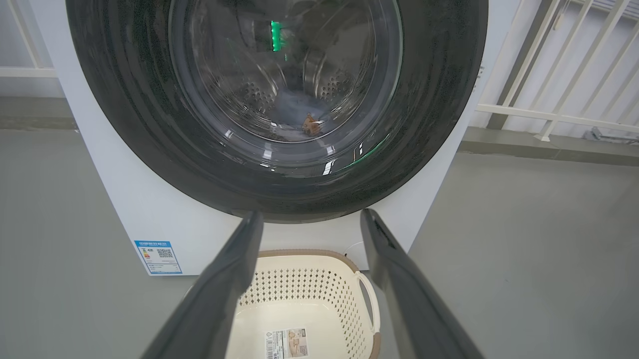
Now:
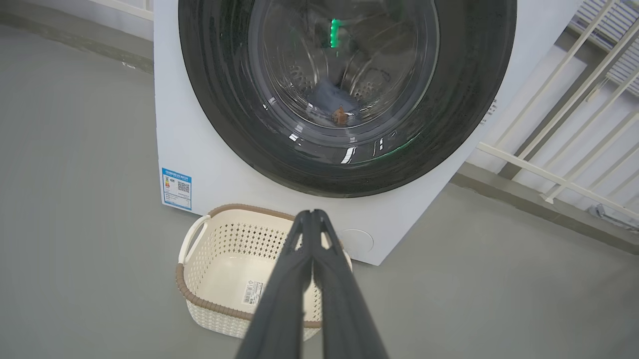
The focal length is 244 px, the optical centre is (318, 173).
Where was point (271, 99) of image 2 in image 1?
[227, 133]
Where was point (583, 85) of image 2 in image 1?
[547, 15]
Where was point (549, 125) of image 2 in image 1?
[524, 64]
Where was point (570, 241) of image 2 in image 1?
[577, 172]
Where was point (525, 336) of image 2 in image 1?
[568, 291]
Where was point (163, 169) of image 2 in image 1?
[137, 242]
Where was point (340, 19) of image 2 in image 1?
[278, 20]
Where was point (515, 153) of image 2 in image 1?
[498, 102]
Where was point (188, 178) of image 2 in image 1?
[167, 243]
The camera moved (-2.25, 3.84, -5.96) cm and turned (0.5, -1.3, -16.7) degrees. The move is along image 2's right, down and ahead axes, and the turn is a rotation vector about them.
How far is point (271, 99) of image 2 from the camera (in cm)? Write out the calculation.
In image 1: (227, 133)
Lens distortion: small
Without the rotation = (227, 133) rotated by (-0.5, 1.3, 16.7) degrees = (248, 112)
Shift in x = 248 - 271 = -23 px
Pixels from centre = 248 - 318 = -70 px
Depth = (focal length × move right - pixels from centre × move ahead) / shift = (244 × (-2.25) - (-70) × (-5.96)) / (-23) = (-549 - 417.2) / (-23) = -966.2 / (-23) = 42.0 cm
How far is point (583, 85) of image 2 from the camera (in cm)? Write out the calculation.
In image 1: (547, 15)
Lens distortion: too large to triangulate
Depth ≈ 109.7 cm
